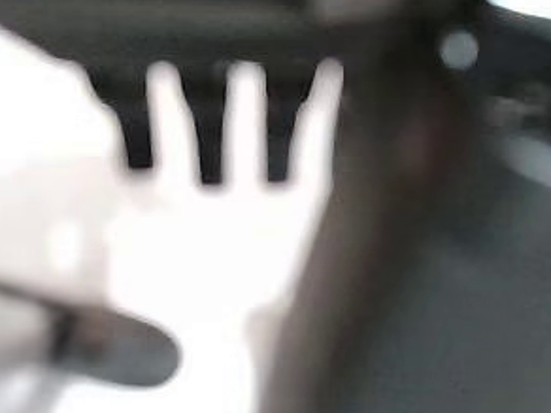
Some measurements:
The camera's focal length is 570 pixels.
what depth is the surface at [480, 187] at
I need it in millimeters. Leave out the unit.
51
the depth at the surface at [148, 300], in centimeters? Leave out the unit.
50
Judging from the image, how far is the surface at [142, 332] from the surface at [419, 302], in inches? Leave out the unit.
18
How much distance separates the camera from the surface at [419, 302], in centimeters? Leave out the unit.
6
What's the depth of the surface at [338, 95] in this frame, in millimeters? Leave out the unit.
89
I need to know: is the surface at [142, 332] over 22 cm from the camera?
Yep
